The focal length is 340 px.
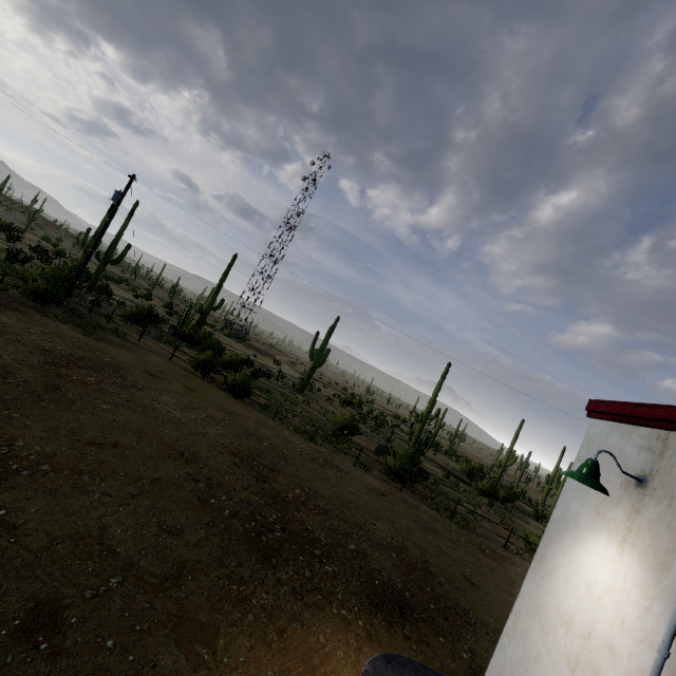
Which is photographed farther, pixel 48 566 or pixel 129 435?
pixel 129 435

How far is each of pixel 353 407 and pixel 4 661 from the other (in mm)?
51562

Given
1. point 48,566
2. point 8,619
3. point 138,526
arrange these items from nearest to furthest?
point 8,619, point 48,566, point 138,526

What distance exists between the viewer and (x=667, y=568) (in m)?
2.97

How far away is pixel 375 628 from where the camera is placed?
6.04 m

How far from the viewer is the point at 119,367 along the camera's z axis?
46.4 feet

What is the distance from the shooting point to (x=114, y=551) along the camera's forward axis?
16.2ft

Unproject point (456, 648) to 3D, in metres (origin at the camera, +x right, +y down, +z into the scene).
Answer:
(2.32, 6.05, 6.59)

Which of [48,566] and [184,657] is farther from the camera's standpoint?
[48,566]

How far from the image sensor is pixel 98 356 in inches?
554

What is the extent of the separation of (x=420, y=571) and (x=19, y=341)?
47.2ft

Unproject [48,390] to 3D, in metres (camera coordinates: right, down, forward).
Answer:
(-7.66, 1.38, 8.93)

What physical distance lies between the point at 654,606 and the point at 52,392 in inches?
470

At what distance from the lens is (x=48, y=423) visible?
7395 millimetres

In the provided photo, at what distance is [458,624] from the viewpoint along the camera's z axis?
24.3 feet

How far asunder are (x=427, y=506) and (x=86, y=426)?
14784 millimetres

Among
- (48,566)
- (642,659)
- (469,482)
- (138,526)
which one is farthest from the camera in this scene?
(469,482)

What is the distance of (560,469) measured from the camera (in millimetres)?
37719

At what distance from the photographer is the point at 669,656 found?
2598 mm

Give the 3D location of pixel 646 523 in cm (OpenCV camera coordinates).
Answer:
(305, 183, 333)

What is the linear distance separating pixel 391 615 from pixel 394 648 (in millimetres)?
853

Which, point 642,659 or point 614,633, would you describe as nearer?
point 642,659

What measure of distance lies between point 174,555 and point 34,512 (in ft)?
6.90
